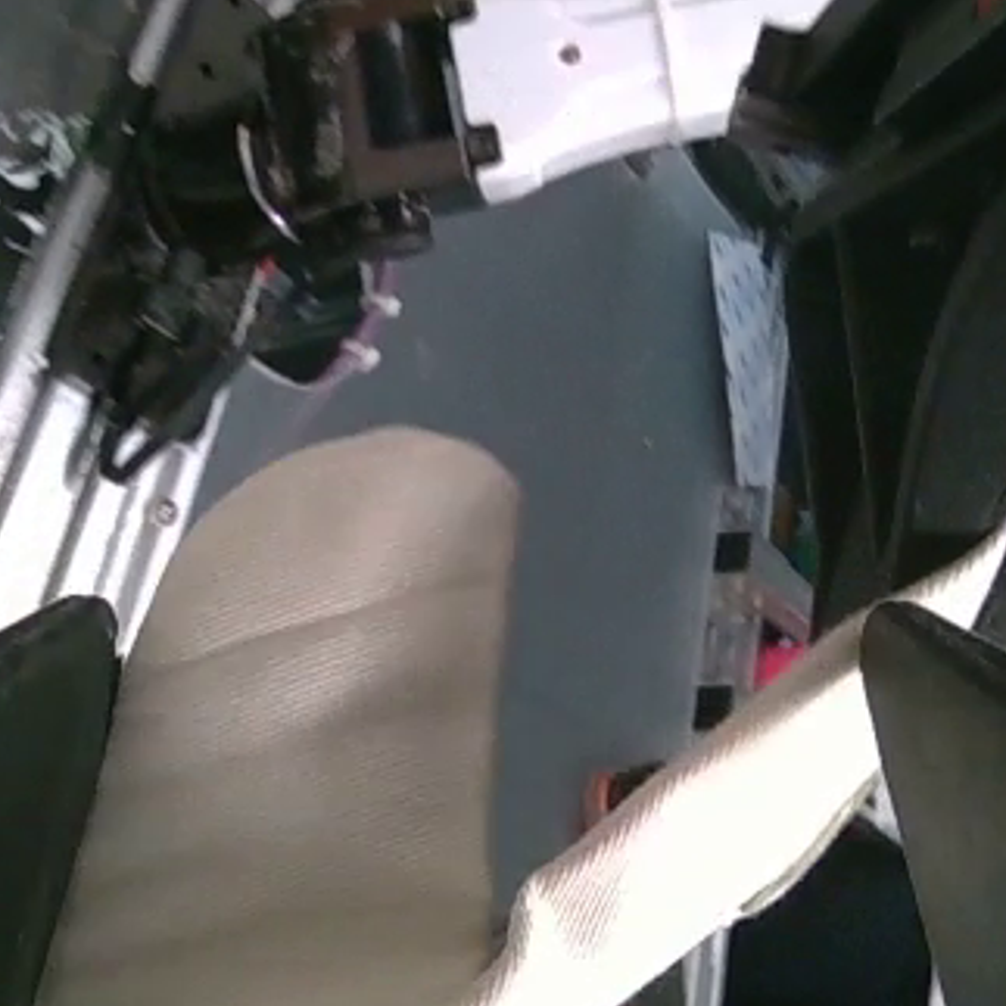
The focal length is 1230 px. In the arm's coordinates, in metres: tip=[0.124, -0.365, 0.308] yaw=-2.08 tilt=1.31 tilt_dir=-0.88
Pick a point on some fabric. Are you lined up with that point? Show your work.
Fabric: at (278, 957)
Spot straight below the gripper: (429, 630)
Gap right in the image ≈ -0.019 m
Gap up in the image ≈ -0.037 m
Image right, in the arm's axes = (cos(yaw), sin(yaw)) = (cos(-2.08), sin(-2.08)) = (-0.487, -0.873)
Image up, in the arm's axes = (-sin(yaw), cos(yaw)) = (0.873, -0.487)
Move = gap right × image right + gap up × image up = -0.019 × (-0.487, -0.873) + (-0.037) × (0.873, -0.487) = (-0.023, 0.035) m
New position = tip + move = (0.124, -0.365) + (-0.023, 0.035) = (0.101, -0.330) m
Length of the move = √((-0.023)² + 0.035²) = 0.042 m
Lined up (within 0.02 m)? 0.042 ≥ 0.02, so no
